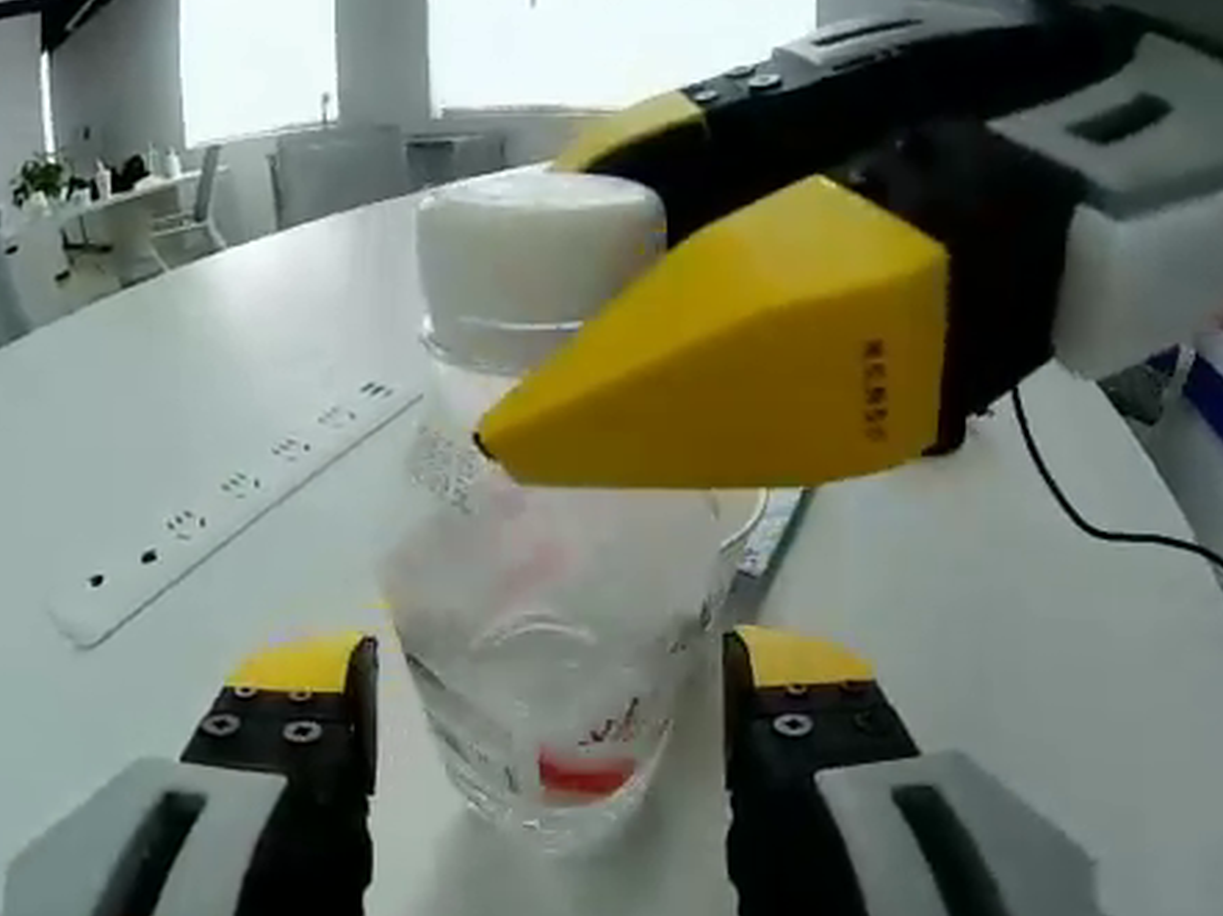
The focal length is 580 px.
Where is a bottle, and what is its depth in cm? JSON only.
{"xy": [549, 607], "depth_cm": 8.0}
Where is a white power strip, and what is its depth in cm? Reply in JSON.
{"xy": [112, 593], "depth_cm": 20.9}
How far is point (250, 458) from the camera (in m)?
0.318
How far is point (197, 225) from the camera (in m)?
2.204
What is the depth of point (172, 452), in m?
0.319
